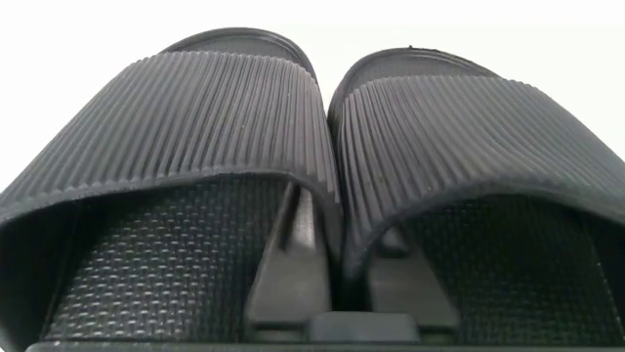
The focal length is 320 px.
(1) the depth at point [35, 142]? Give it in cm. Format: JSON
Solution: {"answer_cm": 23.1}
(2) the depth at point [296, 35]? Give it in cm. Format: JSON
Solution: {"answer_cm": 17.6}
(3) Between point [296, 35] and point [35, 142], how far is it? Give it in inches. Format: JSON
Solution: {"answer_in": 8.2}
